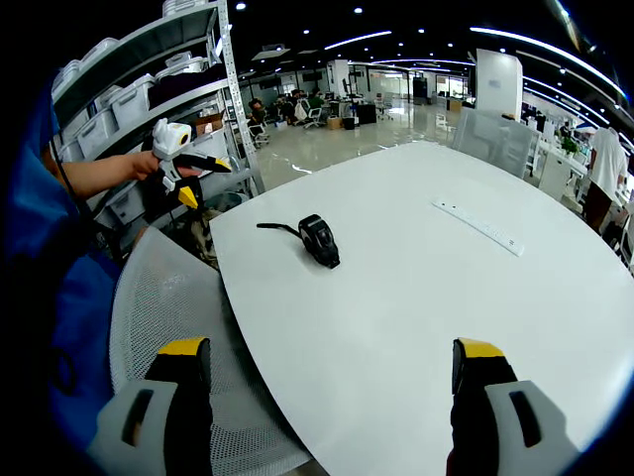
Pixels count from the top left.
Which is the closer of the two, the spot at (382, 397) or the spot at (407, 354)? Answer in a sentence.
Of the spot at (382, 397) and the spot at (407, 354), the one in front from the camera's view is the spot at (382, 397).

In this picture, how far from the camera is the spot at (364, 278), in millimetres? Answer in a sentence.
The camera sees the spot at (364, 278) at a depth of 389 mm.

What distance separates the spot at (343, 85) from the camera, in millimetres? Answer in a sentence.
The depth at the spot at (343, 85) is 4518 mm.

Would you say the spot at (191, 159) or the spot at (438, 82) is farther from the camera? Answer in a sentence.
In terms of distance to the camera, between the spot at (191, 159) and the spot at (438, 82) the larger belongs to the spot at (438, 82).

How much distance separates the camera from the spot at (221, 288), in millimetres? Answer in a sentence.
The spot at (221, 288) is at a depth of 434 mm.

